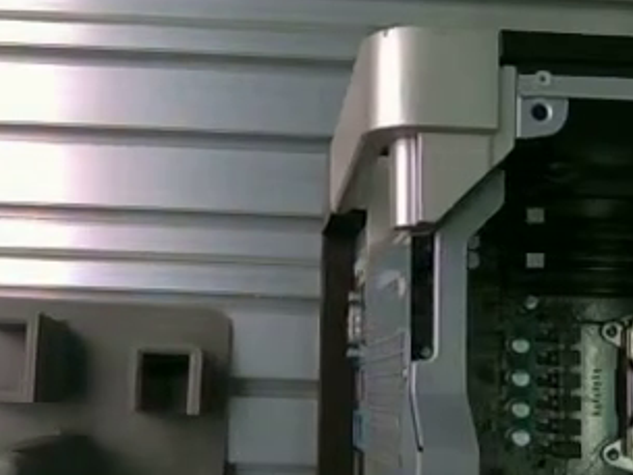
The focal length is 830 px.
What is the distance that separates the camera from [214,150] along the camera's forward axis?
16.02 inches

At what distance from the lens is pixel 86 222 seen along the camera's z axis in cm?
39.6

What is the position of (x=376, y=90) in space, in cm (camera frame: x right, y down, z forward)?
(1.7, -4.2, 24.2)

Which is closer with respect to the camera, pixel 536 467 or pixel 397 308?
pixel 397 308

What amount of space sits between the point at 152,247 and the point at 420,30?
7.90 inches

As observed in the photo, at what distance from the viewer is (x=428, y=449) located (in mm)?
219

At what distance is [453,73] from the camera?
0.238 metres

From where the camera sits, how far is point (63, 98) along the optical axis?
40.7 centimetres

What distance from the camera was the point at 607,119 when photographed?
0.858 ft

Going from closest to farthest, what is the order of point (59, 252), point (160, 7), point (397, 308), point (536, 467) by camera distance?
point (397, 308), point (536, 467), point (59, 252), point (160, 7)

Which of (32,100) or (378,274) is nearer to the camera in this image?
(378,274)

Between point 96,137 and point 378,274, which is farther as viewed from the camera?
point 96,137

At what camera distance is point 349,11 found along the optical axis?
425 mm

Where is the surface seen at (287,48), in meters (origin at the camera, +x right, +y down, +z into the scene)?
(-0.015, -0.093, 0.419)

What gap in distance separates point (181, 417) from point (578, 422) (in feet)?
0.594

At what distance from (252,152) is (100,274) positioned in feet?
0.310

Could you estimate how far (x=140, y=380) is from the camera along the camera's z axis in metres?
0.340

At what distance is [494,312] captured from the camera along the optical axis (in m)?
0.379

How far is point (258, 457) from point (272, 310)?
0.230 feet

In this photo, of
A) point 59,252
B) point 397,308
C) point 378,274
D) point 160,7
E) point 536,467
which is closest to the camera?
point 397,308

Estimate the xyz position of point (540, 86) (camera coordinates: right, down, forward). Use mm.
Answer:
(63, -43, 241)

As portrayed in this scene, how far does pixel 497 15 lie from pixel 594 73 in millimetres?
199

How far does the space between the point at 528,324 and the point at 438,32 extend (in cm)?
18.2
